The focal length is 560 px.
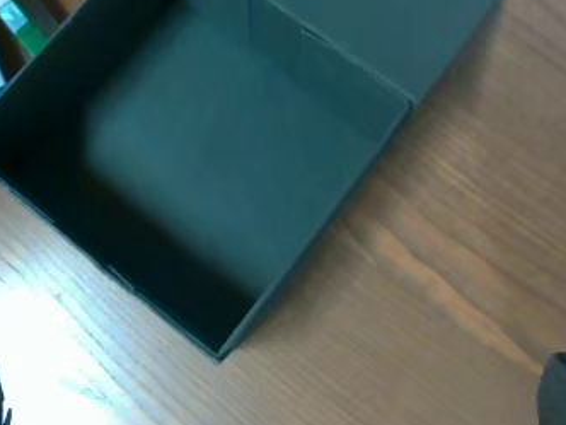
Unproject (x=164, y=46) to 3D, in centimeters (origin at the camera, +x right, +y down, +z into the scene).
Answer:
(-8.7, -12.2, 40.1)

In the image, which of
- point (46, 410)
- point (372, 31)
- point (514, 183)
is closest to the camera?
point (372, 31)

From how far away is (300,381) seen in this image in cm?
36.4

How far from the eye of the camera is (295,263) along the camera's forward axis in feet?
1.01

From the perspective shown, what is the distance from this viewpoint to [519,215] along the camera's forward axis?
0.39m

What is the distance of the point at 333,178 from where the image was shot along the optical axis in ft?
1.26

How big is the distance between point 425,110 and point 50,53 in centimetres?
25.2

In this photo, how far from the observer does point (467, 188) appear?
0.39m

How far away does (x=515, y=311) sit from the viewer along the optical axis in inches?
14.73

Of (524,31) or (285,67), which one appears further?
(524,31)

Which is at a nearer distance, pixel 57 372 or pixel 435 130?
pixel 57 372

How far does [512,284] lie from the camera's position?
1.237 ft

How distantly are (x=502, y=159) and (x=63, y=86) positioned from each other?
0.30 meters

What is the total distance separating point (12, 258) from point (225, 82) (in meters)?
0.19

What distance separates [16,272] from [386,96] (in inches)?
10.66

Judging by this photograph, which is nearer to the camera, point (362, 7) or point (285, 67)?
point (362, 7)

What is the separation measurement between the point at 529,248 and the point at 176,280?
0.24m

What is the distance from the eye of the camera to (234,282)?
371mm

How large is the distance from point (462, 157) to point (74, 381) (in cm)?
30.4

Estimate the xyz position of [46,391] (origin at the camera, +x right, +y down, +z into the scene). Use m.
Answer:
(-0.156, 0.118, 0.360)

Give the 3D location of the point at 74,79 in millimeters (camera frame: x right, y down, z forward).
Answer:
(-137, -87, 355)

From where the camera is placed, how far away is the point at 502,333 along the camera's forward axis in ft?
1.22

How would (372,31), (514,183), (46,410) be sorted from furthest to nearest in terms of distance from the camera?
(514,183) > (46,410) > (372,31)
